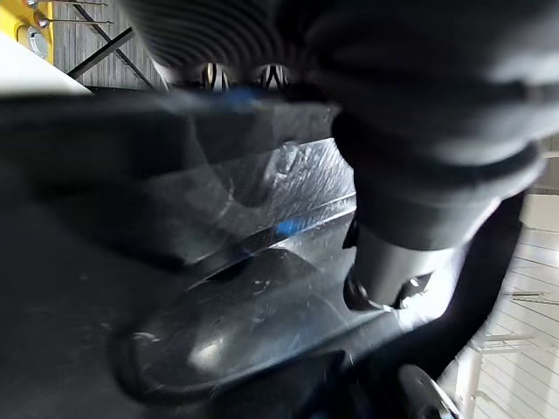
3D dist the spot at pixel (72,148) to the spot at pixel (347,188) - 100 mm.
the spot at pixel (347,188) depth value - 123 mm.
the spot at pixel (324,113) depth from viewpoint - 92 mm.
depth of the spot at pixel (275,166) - 99 mm.
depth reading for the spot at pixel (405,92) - 56 mm.
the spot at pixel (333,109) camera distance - 93 mm.
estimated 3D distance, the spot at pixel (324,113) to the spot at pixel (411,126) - 44 mm.
